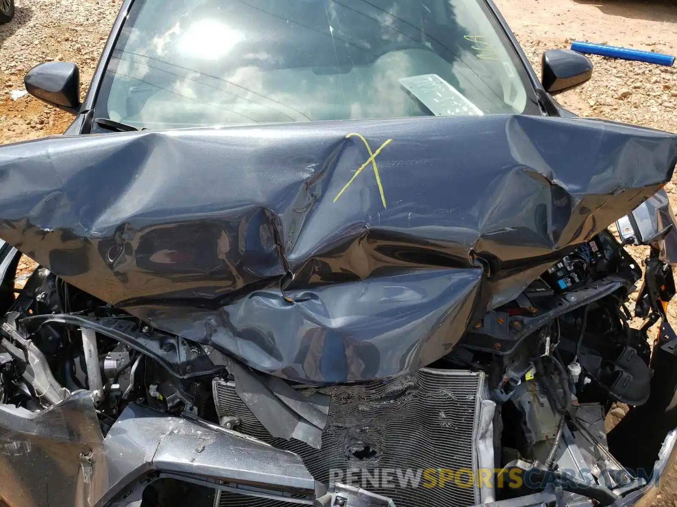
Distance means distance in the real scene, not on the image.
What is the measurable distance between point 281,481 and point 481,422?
66cm

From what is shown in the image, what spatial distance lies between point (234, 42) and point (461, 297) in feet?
4.72

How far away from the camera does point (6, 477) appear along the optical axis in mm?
1619

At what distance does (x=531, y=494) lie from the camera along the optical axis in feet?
4.96

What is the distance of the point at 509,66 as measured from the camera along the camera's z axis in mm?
2400

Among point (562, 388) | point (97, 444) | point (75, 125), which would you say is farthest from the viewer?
point (75, 125)

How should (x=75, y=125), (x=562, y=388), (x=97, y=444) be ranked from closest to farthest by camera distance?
1. (x=97, y=444)
2. (x=562, y=388)
3. (x=75, y=125)

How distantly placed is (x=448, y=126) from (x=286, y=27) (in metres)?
1.00

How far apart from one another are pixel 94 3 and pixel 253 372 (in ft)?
21.8

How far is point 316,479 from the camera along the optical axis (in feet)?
5.73

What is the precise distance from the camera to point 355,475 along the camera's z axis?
5.75ft

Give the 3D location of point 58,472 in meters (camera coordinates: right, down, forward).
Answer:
(-0.77, 0.60, 1.52)

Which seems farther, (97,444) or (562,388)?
(562,388)

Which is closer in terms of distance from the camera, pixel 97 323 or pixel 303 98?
pixel 97 323

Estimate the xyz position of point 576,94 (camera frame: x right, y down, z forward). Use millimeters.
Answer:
(2316, -1553, 5387)

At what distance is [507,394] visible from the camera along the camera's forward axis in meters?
1.78

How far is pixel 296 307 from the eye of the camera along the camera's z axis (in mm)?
1536

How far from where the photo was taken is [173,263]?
5.16ft

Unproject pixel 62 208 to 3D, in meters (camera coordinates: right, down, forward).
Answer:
(-0.78, -0.13, 1.57)

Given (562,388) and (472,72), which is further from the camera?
(472,72)

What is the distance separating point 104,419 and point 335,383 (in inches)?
27.1

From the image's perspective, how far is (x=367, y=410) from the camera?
69.7 inches

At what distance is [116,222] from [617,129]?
1561 mm
